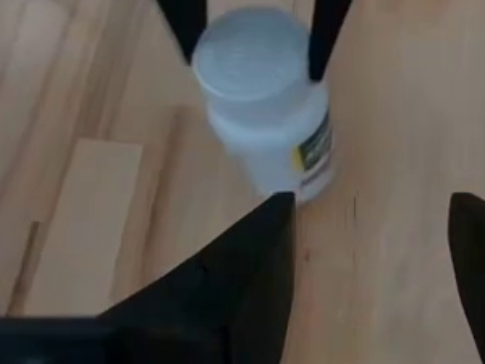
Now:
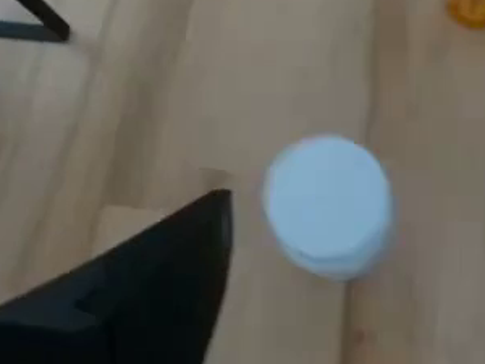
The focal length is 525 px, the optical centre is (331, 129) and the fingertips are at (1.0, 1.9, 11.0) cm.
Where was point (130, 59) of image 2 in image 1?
[105, 8]
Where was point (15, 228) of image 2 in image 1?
out of view
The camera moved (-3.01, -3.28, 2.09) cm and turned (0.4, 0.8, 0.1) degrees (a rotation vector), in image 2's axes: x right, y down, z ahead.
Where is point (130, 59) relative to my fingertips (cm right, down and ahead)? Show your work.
Match in image 1: (105, 8)
Lens distortion: small
With the camera's turn undone = (105, 8) rotated by (-0.4, -0.8, -0.1) degrees = (96, 12)
Parallax in y = 12 − 59 = -47 px
Pixels from centre = 12 − 129 = -117 px
Depth = (focal length × move down − pixels from centre × move ahead) ÷ parallax = (525 × (-3.28) − (-117) × 2.09) ÷ (-47) = (-1722 − (-244.53)) ÷ (-47) = -1477.47 ÷ (-47) = 31.4 cm
Right of the camera = (x − centre x) × depth ÷ focal length = (130 − 331) × 31.4 ÷ 525 = -12.0 cm
Down from the camera = (y − centre y) × depth ÷ focal length = (59 − 129) × 31.4 ÷ 525 = -4.2 cm
From the fingertips = (right, down, depth) − fingertips = (-12.0, -4.2, 31.4) − (1.0, 1.9, 11.0) = (-13.0, -6.1, 20.4) cm
Between the fingers? no
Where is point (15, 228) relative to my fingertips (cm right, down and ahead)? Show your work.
Match in image 1: out of view, so can't triangulate
Depth ≈ 28.2 cm
Right of the camera ≈ -17.2 cm
Down from the camera ≈ 5.4 cm
From the fingertips = (right, down, depth) − fingertips = (-17.2, 5.4, 28.2) − (1.0, 1.9, 11.0) = (-18.2, 3.5, 17.2) cm
Between the fingers? no
